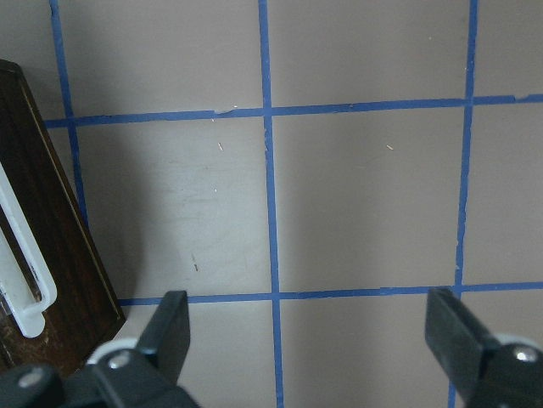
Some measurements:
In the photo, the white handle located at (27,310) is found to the left of the gripper.
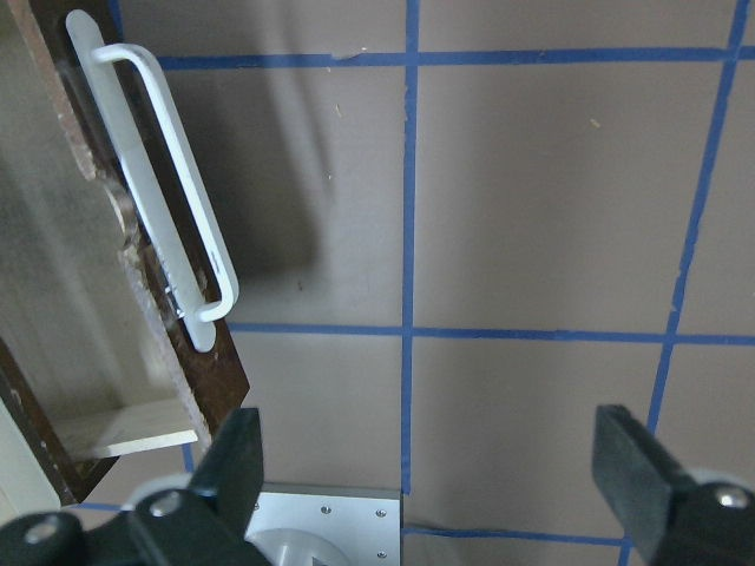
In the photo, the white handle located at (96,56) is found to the left of the gripper.
